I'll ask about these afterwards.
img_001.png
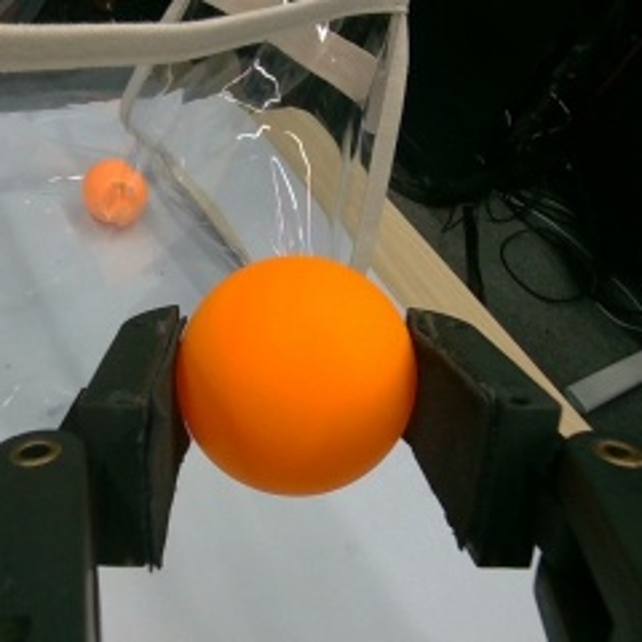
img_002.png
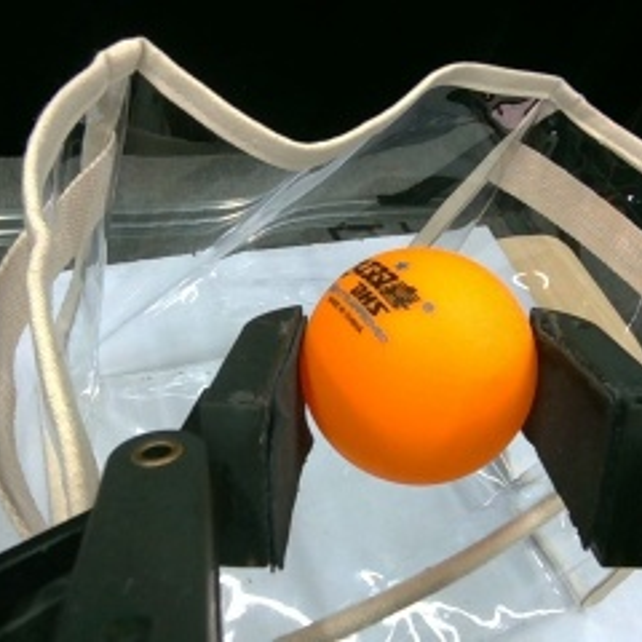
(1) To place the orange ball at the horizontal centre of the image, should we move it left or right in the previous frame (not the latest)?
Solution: Right.
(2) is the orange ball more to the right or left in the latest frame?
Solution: Right.
